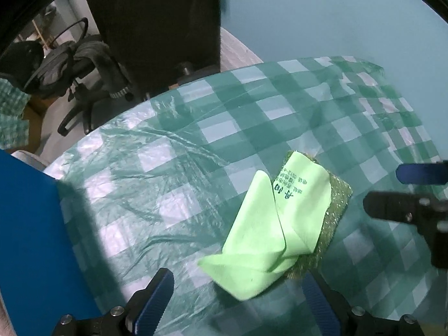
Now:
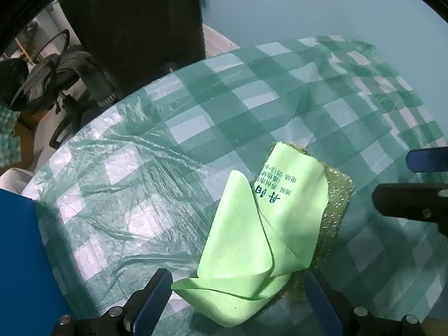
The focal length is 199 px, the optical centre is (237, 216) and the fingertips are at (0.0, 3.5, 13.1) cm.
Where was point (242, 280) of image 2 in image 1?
[260, 256]
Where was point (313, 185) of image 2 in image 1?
[320, 188]
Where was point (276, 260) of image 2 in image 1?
[287, 243]
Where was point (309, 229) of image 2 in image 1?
[314, 222]
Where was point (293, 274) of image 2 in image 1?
[300, 256]
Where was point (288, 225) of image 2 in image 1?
[298, 217]
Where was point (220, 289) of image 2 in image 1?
[241, 264]
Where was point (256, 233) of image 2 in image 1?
[273, 221]
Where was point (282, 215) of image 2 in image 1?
[294, 209]
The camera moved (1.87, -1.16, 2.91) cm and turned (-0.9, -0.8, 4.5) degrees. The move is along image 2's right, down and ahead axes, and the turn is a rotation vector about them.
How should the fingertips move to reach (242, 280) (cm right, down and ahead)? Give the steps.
Match in image 1: (260, 256)
Lens distortion: small
Corrected for the turn = (260, 256) rotated by (0.9, 0.8, -4.5) degrees = (266, 251)
Parallax in y = 251 - 280 = -29 px
Pixels from centre = 251 - 216 = 35 px
Depth = (focal length * move down - pixels from centre * move ahead) / parallax = (199 * (-1.16) - 35 * 2.91) / (-29) = (-230.84 - 101.85) / (-29) = -332.69 / (-29) = 11.5 cm
Right of the camera = (x - centre x) * depth / focal length = (242 - 237) * 11.5 / 199 = 0.3 cm
Down from the camera = (y - centre y) * depth / focal length = (280 - 216) * 11.5 / 199 = 3.7 cm
From the fingertips = (right, down, depth) - fingertips = (0.3, 3.7, 11.5) - (0.0, 3.5, 13.1) = (0.3, 0.2, -1.6) cm
Would closing now pinch that exact spot? yes
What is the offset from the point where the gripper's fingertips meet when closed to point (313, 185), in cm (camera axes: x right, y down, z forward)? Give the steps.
Match in image 1: (320, 188)
Lens distortion: small
Corrected for the turn = (320, 188) rotated by (0.9, 0.8, -4.5) degrees = (321, 178)
Parallax in x = 321 - 313 = 8 px, too small to triangulate
Depth: about 13.1 cm
Right of the camera: about 5.4 cm
Down from the camera: about -2.2 cm
From the fingertips = (right, down, depth) - fingertips = (5.4, -2.2, 13.1) - (0.0, 3.5, 13.1) = (5.4, -5.7, 0.0) cm
Would closing now pinch that exact spot? no
